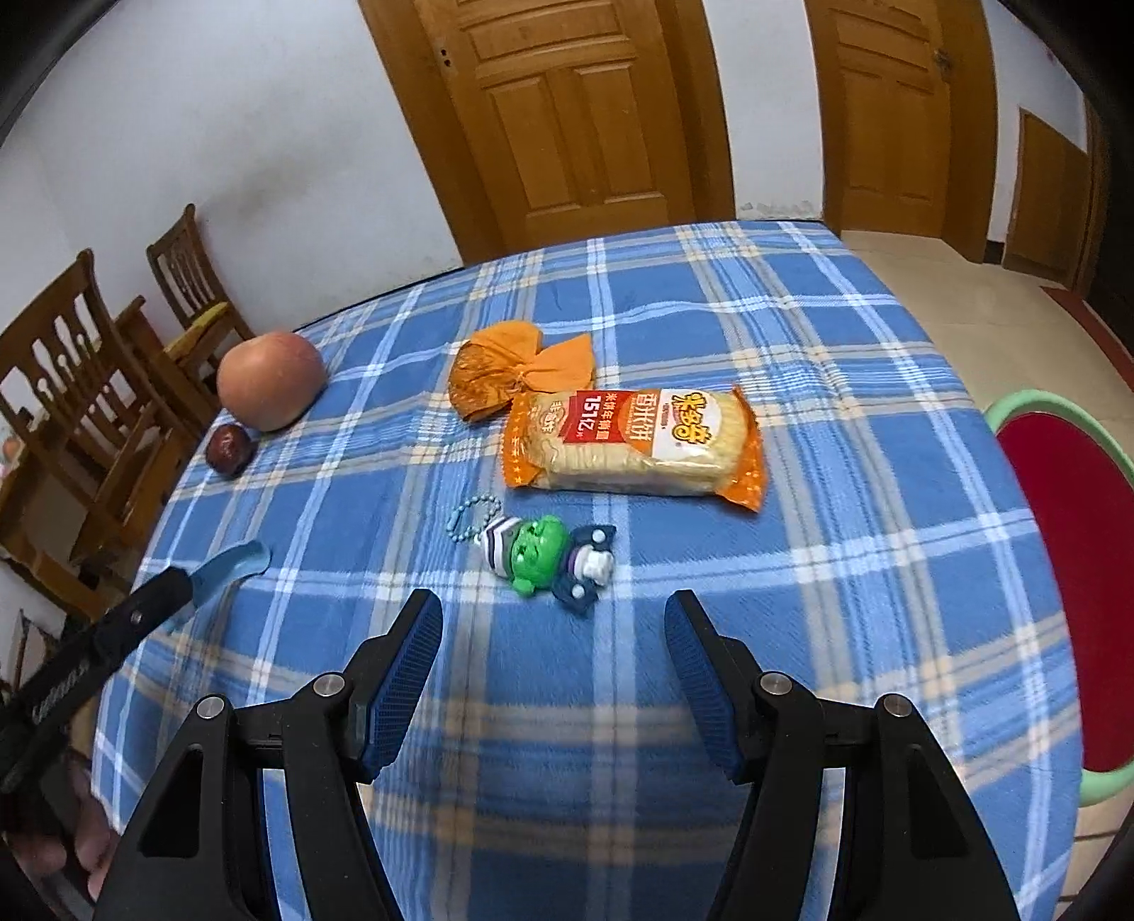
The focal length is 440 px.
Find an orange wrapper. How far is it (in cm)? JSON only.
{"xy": [518, 369], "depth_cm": 19.3}
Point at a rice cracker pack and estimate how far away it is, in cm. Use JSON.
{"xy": [638, 443], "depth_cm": 14.3}
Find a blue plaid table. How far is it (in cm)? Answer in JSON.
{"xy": [816, 312], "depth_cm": 19.1}
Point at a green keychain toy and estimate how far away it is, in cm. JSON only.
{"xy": [546, 560], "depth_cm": 13.3}
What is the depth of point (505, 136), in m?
1.18
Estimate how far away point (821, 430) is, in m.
0.15
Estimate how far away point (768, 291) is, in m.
0.21
